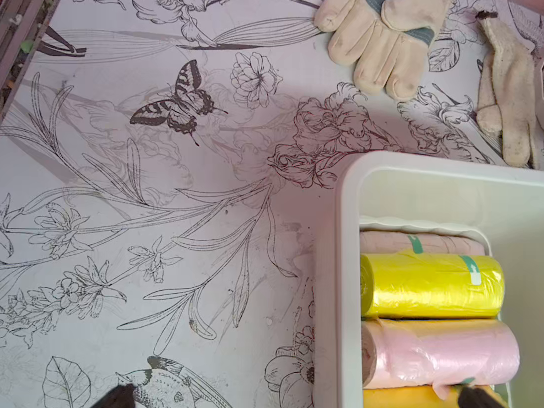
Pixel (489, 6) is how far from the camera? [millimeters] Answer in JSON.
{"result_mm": 444}
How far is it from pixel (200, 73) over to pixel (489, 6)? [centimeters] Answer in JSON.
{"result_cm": 40.2}
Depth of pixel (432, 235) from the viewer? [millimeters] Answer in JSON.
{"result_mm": 308}
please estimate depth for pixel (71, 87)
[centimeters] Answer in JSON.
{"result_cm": 33.5}
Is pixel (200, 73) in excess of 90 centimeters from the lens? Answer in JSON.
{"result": false}
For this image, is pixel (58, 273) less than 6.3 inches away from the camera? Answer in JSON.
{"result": false}
